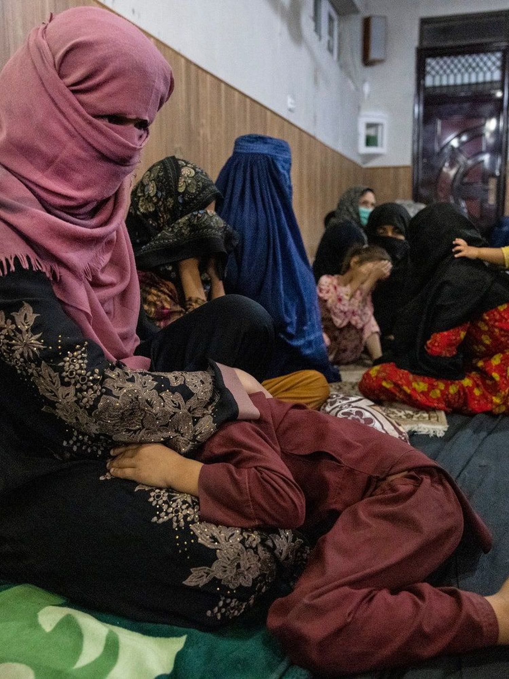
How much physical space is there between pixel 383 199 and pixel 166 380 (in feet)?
19.0

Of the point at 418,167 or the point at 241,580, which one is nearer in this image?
the point at 241,580

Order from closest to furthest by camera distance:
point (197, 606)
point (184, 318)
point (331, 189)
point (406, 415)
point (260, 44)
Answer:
point (197, 606), point (184, 318), point (406, 415), point (260, 44), point (331, 189)

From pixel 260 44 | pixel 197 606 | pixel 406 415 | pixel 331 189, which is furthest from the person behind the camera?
pixel 331 189

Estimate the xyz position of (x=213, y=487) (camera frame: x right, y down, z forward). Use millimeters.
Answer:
(-62, 224, 936)

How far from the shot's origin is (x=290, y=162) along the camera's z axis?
213 cm

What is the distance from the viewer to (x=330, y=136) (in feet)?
16.5

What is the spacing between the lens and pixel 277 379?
5.61 feet

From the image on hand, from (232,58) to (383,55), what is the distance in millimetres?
3695

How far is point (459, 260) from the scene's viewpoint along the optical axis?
2064 mm

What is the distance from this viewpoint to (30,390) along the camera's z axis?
3.10 ft

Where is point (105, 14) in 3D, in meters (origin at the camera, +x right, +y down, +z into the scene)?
(-0.26, -0.56, 1.06)

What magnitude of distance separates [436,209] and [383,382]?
687 millimetres

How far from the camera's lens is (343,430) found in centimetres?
110

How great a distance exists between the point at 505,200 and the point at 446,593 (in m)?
5.91

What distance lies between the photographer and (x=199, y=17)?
2523mm

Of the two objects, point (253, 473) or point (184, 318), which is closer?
point (253, 473)

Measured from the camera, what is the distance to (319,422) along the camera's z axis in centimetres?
110

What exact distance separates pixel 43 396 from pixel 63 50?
561mm

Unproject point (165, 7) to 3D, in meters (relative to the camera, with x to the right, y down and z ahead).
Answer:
(-0.33, -1.21, 2.26)

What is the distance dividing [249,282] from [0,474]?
1111mm

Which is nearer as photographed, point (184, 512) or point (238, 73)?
point (184, 512)

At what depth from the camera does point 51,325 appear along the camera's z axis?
0.91 meters
